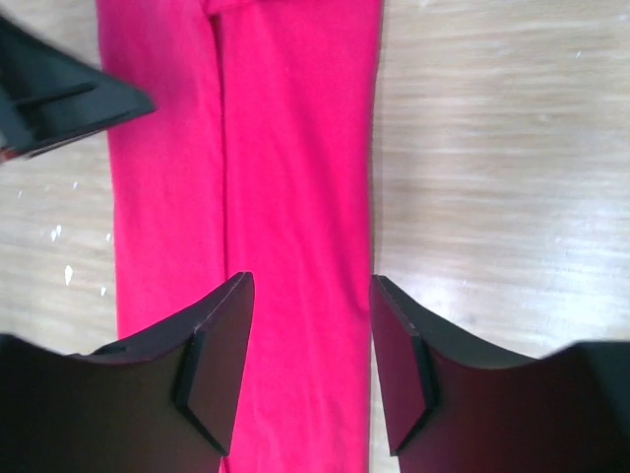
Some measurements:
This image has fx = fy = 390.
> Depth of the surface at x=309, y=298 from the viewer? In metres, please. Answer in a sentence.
The z-distance from the camera to the surface at x=309, y=298 is 0.277 m.
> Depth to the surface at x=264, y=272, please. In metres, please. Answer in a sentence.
The range from the camera to the surface at x=264, y=272 is 0.285 m.
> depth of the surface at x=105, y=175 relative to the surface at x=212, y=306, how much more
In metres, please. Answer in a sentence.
The difference in camera distance, the surface at x=105, y=175 minus the surface at x=212, y=306, is 0.236 m.
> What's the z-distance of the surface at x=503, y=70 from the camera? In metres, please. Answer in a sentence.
Measured from the camera, the surface at x=503, y=70 is 0.219 m away.
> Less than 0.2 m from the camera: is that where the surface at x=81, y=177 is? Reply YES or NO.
NO
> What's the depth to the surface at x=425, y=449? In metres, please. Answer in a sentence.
The distance between the lens and the surface at x=425, y=449 is 0.076 m.
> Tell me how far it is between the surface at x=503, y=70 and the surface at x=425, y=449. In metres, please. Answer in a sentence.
Going straight from the surface at x=503, y=70 to the surface at x=425, y=449 covers 0.215 m.
